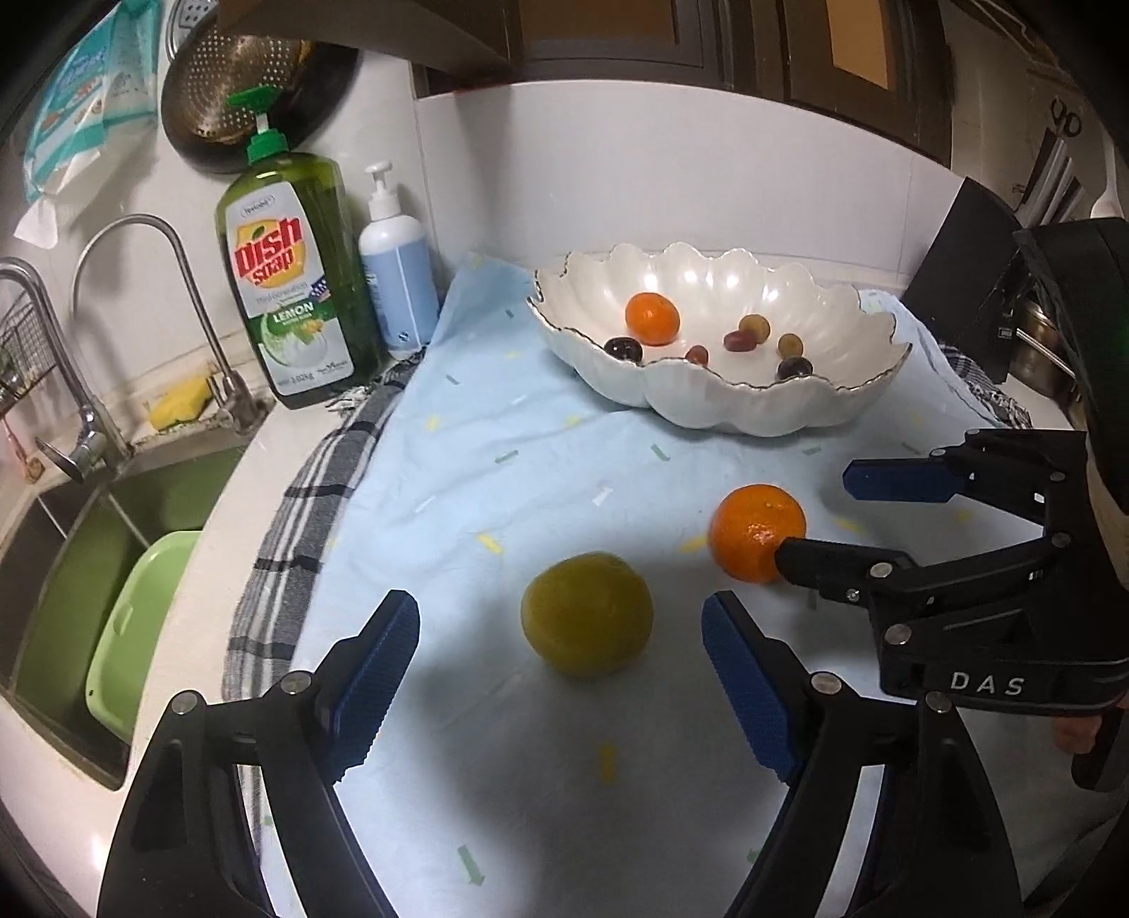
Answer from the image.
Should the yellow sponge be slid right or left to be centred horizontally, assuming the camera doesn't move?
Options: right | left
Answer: right
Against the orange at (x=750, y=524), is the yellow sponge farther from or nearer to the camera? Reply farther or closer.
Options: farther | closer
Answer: farther
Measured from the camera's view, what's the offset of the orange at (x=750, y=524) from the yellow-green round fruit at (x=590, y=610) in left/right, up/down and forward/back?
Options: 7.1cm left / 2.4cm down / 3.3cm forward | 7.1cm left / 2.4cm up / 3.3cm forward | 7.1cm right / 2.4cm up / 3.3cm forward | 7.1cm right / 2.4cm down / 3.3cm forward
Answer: 7.1cm right / 2.4cm up / 3.3cm forward
